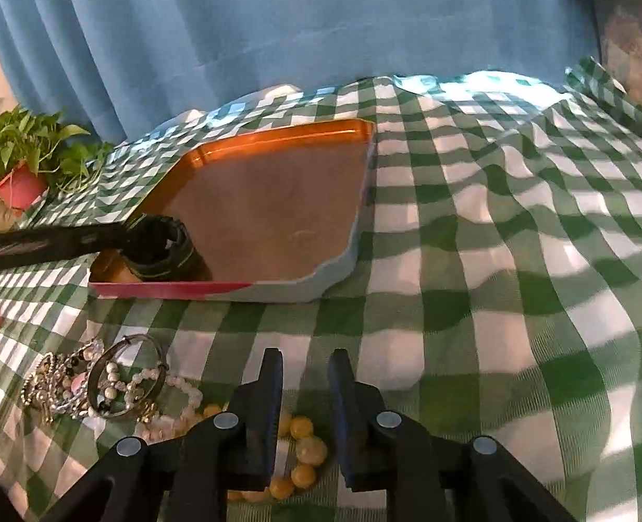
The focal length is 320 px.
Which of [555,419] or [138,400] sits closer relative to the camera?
[555,419]

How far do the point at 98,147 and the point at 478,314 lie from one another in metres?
0.797

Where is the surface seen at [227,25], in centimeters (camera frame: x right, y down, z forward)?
(-15.9, -42.6, 44.3)

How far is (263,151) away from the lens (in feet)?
1.230

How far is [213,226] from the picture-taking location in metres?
0.274

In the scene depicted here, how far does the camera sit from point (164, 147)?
523 mm

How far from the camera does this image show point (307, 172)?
0.306 metres

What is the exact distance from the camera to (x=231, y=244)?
246mm

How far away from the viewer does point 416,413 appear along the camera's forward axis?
0.120 m

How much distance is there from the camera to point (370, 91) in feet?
1.377

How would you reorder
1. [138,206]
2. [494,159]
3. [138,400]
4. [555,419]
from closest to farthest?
[555,419] < [138,400] < [494,159] < [138,206]

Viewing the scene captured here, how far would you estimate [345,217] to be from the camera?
0.237 m

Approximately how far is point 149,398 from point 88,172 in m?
0.663

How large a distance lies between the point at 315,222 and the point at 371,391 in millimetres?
167

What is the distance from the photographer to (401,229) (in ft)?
0.692

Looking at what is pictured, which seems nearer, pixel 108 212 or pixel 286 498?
pixel 286 498

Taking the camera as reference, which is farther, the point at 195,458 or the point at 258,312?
the point at 258,312

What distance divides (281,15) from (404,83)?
0.217 metres

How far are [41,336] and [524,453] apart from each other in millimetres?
378

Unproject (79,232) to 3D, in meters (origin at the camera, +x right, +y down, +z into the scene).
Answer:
(-0.140, -0.019, 0.147)

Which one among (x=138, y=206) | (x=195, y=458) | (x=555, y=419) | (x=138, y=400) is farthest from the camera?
(x=138, y=206)

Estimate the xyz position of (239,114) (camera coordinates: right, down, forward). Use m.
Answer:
(-0.148, -0.275, 0.544)

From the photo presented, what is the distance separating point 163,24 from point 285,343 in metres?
0.623
